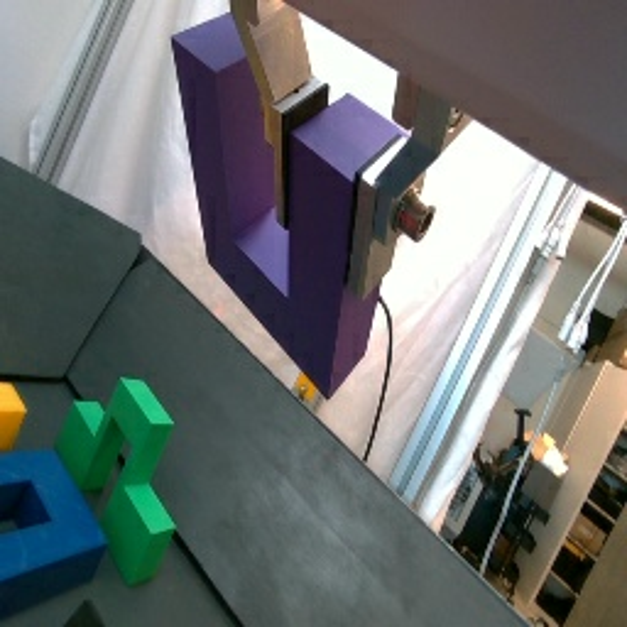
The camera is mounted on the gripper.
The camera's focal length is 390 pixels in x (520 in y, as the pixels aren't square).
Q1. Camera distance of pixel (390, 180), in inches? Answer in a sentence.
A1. Looking through the camera, pixel (390, 180) is about 4 inches away.

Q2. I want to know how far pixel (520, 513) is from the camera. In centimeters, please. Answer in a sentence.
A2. Pixel (520, 513) lies at roughly 356 centimeters from the camera.

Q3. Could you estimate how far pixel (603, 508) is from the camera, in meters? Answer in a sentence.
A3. The depth of pixel (603, 508) is 3.79 meters.

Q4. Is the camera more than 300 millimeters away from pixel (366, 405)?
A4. Yes

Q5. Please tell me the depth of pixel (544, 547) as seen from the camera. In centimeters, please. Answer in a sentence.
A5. Pixel (544, 547) is at a depth of 334 centimeters.

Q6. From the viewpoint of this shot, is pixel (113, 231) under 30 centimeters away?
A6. No

